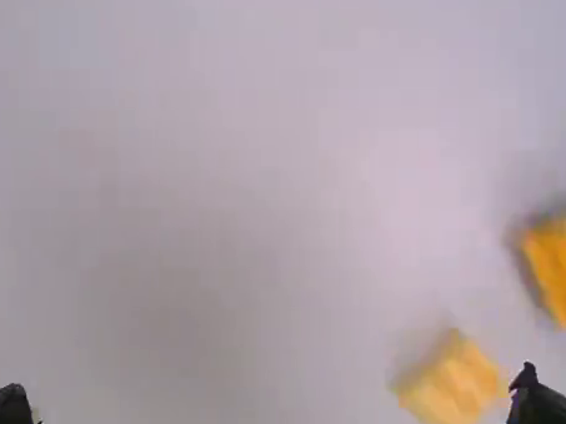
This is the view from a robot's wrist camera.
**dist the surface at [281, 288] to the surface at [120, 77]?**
The direct distance between the surface at [281, 288] and the surface at [120, 77] works out to 15.0 cm.

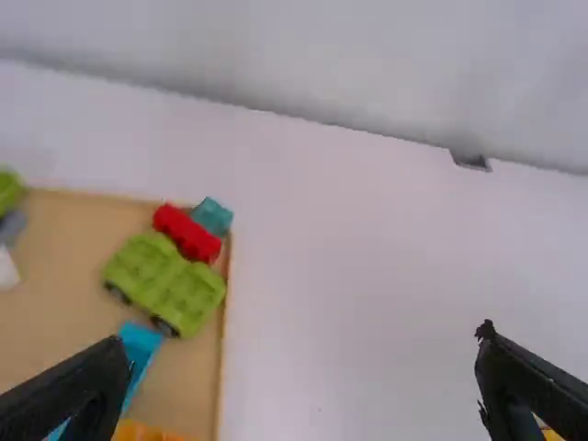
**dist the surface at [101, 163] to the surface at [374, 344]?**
The direct distance between the surface at [101, 163] and the surface at [374, 344] works out to 33.2 cm.

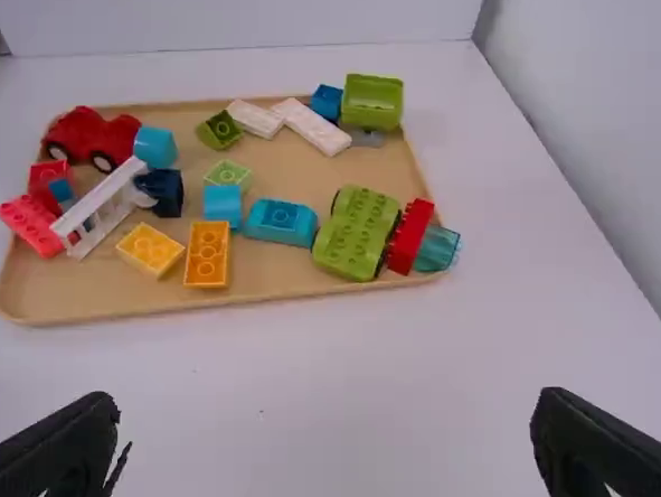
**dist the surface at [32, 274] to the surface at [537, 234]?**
The direct distance between the surface at [32, 274] and the surface at [537, 234] works out to 46.0 cm.

